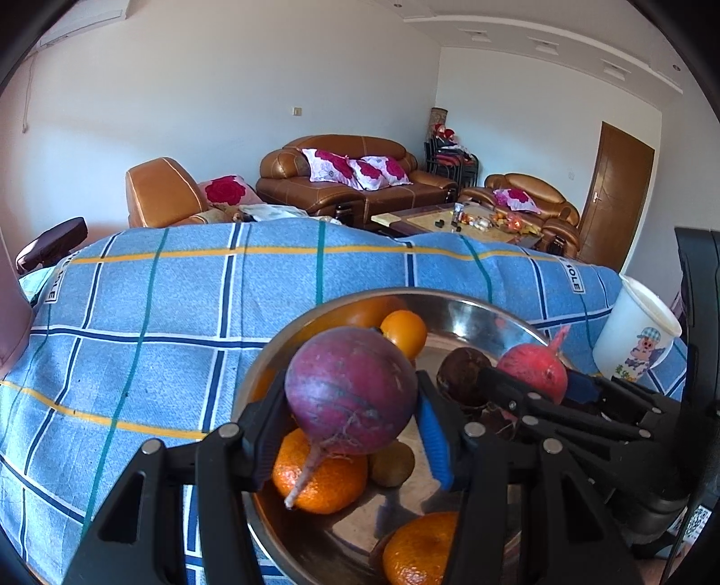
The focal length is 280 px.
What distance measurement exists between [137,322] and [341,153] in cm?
271.6

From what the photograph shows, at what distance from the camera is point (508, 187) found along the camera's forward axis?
292.9cm

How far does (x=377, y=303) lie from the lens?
212mm

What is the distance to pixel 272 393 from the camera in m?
0.095

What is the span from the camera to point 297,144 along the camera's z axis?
2.221 meters

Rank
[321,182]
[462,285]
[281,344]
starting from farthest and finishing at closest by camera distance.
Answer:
[321,182] → [462,285] → [281,344]

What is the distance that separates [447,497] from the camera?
0.123m

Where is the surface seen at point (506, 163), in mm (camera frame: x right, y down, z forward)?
(2208, -2055, 3081)

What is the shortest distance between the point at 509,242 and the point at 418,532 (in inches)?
68.44

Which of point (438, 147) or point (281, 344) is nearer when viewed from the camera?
point (281, 344)

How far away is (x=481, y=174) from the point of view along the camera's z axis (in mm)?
3423

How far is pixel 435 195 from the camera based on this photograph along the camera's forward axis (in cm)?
276.9

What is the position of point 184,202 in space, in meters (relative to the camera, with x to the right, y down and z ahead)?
(-0.662, -0.415, 0.888)

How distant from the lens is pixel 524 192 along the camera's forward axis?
2.657 m

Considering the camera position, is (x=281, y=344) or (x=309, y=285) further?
(x=309, y=285)

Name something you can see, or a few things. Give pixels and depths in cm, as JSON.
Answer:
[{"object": "blue checked cloth", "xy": [158, 360], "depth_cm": 17.4}, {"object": "kiwi", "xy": [392, 464], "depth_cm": 12.0}, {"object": "purple radish", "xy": [351, 392], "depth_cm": 8.6}]

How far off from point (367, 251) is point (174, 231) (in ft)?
0.614

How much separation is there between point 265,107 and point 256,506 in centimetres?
273.4
